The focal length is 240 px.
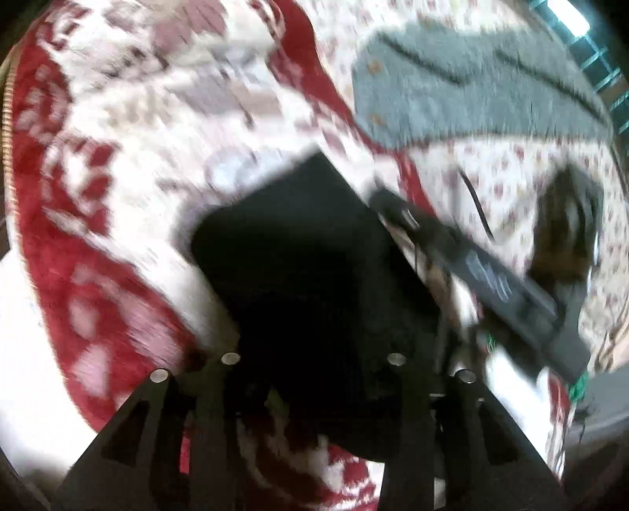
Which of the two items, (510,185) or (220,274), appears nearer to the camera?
(220,274)

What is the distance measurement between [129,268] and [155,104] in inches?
6.18

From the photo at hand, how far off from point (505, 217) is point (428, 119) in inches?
9.43

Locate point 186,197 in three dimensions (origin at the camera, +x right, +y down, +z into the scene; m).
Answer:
(-0.080, -0.038, 0.138)

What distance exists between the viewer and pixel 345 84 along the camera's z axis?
370 mm

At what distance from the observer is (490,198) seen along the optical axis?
35.7 cm

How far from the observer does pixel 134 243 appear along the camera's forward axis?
0.363 ft

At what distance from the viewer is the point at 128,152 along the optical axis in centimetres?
12.4

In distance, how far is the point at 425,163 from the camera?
38.1 cm

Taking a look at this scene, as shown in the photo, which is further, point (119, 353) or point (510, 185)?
point (510, 185)

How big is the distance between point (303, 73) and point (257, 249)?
375 mm

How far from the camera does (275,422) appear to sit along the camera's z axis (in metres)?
0.112

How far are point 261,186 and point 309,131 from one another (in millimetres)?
127

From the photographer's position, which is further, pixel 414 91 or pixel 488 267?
pixel 414 91

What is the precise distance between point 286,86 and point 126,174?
281 millimetres

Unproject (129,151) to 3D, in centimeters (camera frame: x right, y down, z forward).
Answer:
(-13.0, -7.5, 12.5)

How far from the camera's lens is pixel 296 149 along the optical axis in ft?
0.697

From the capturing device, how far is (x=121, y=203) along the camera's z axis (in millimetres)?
113

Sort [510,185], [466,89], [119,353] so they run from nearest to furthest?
[119,353]
[466,89]
[510,185]

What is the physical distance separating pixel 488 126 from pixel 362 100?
0.246 meters

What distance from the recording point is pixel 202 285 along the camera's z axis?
118mm

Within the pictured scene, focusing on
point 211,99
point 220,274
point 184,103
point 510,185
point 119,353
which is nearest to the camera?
point 119,353

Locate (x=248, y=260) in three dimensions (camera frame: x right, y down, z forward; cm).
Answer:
(-3.5, 0.2, 13.1)
